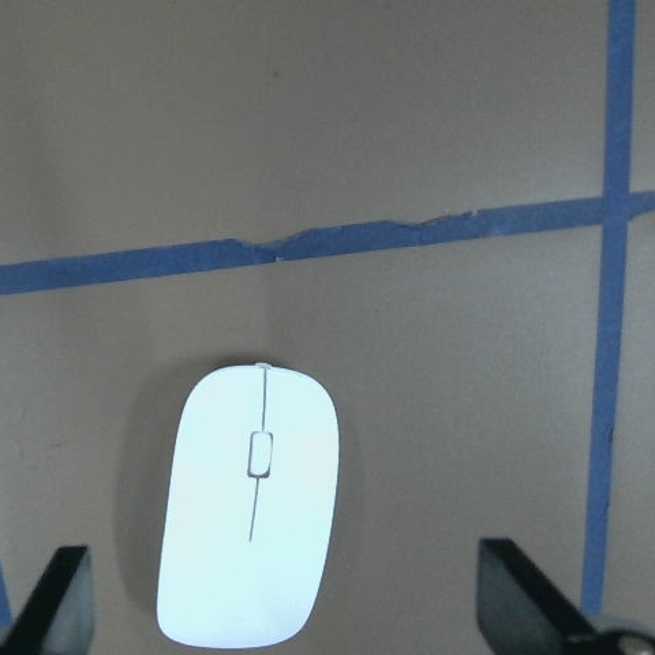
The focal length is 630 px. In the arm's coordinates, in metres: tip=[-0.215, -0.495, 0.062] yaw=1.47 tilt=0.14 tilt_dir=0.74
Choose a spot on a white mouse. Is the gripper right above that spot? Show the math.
White mouse: pixel (253, 478)
Spot straight below the gripper: (252, 467)
Error right in the image ≈ 0.000 m
Error up in the image ≈ -0.004 m
Image right, in the arm's axes = (cos(yaw), sin(yaw)) = (cos(1.47), sin(1.47)) = (0.101, 0.995)
Image up, in the arm's axes = (-sin(yaw), cos(yaw)) = (-0.995, 0.101)
Move = error right × image right + error up × image up = 0.000 × (0.101, 0.995) + (-0.004) × (-0.995, 0.101) = (0.004, 0.000) m
Goal = tip + move = (-0.215, -0.495) + (0.004, 0.000) = (-0.211, -0.495) m
Length of the move = √(0.004² + 0.000²) = 0.004 m
Lined up (within 0.02 m)? 0.004 < 0.02, so yes
